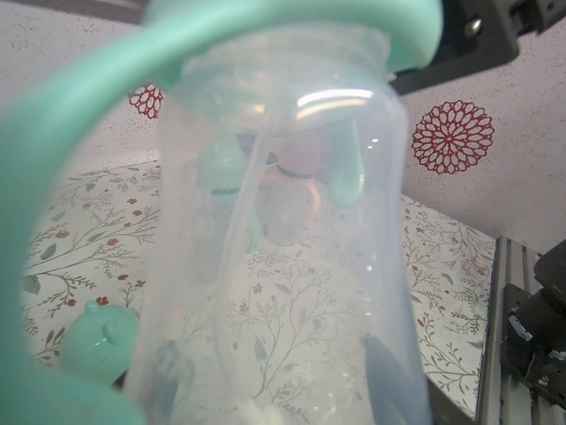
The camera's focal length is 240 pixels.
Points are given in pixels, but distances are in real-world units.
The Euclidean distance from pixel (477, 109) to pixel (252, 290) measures 25.2 inches.
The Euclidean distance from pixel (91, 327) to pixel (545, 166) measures 32.9 inches.
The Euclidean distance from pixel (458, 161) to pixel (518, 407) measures 19.9 inches.
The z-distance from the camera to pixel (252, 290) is 12.8 inches.
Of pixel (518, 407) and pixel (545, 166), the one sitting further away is pixel (545, 166).
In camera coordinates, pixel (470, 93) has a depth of 22.0 inches.
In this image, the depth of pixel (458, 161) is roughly 24.5 inches.
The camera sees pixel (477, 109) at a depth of 22.1 inches.
